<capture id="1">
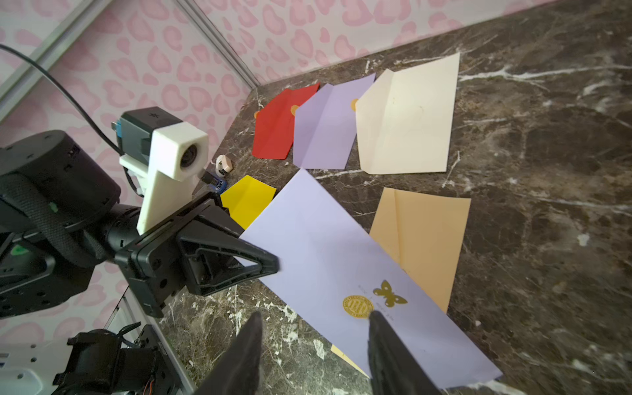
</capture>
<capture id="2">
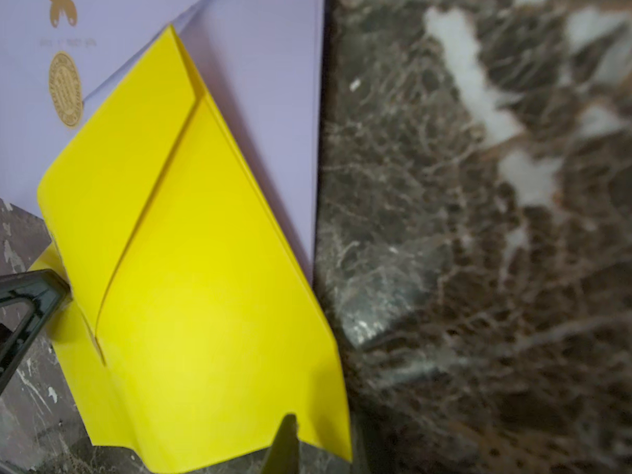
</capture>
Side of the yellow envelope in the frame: left.
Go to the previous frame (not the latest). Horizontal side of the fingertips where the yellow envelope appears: right
